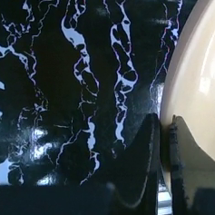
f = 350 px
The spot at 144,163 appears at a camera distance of 0.096 m.
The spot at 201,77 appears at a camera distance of 0.139 m.
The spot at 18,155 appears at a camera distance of 0.372 m.
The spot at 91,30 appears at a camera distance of 0.388 m.
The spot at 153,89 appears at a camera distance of 0.421 m.
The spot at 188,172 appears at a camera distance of 0.086 m.
